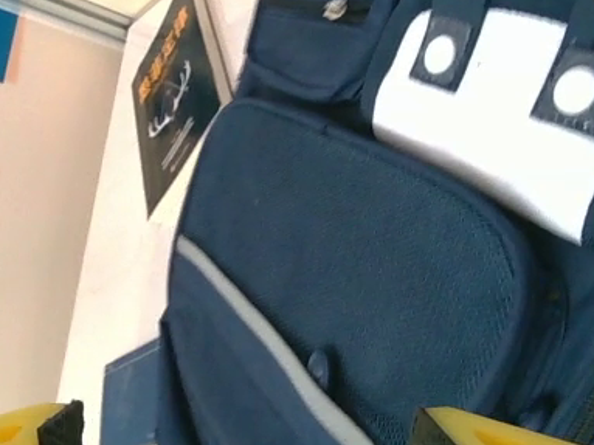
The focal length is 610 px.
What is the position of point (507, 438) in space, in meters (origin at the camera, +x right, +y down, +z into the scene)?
(0.027, 0.028, 0.082)

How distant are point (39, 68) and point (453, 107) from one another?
0.707 m

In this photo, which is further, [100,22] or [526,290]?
[100,22]

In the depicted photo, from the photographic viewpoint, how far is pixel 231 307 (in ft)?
1.021

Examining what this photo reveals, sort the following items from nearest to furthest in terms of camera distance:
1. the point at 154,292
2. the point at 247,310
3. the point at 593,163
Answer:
1. the point at 593,163
2. the point at 247,310
3. the point at 154,292

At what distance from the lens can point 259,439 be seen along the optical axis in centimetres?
27.2

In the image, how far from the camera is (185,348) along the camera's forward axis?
343mm

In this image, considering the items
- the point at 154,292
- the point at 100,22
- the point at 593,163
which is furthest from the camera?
the point at 100,22

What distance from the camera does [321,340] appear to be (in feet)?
0.836

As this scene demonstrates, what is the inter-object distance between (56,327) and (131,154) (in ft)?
0.909

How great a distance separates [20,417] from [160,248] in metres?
0.483

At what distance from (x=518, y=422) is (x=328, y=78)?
178 mm

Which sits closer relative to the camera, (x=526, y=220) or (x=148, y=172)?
(x=526, y=220)

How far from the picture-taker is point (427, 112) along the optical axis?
24.2 cm

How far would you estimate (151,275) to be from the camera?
22.07 inches

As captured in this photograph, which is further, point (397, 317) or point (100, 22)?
point (100, 22)

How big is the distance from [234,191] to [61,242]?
21.22 inches

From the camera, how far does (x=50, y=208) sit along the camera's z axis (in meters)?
0.788

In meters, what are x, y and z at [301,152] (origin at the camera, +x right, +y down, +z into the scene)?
(0.002, -0.032, 0.283)

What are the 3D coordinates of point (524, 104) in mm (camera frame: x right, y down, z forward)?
(75, -39, 208)

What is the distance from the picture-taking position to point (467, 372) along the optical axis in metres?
0.198

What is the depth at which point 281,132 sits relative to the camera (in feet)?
1.006

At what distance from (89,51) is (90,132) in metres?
0.115
